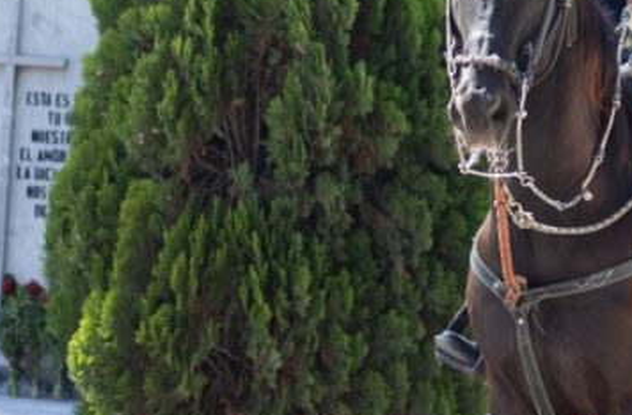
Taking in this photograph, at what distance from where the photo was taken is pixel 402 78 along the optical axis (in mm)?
7559

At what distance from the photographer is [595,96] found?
234 inches

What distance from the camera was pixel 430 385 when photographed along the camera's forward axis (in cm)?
754

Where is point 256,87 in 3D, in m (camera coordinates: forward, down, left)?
(7.43, -0.43, 0.21)

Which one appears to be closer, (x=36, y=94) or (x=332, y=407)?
(x=332, y=407)

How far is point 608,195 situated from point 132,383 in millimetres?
2042

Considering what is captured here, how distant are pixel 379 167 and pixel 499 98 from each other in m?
2.29

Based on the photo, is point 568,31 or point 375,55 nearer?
point 568,31

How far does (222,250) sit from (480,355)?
1257 millimetres

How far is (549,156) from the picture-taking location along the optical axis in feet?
19.0

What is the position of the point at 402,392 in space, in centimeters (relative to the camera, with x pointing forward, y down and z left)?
(741, 66, -31)

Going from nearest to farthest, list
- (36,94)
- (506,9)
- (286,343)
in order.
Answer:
(506,9)
(286,343)
(36,94)

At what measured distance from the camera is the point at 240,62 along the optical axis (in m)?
7.38

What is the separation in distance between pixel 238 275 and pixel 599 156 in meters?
1.75

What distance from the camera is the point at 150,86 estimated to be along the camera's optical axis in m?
7.29

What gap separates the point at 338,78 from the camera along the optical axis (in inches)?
288

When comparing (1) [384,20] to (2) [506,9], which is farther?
(1) [384,20]

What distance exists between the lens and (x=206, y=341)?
714cm

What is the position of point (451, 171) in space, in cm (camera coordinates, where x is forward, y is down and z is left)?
(761, -13, -50)

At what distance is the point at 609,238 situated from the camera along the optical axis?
5.95 m

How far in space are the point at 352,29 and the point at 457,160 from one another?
2.00ft

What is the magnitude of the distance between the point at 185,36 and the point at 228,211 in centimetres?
64

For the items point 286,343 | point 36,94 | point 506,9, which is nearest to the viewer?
point 506,9
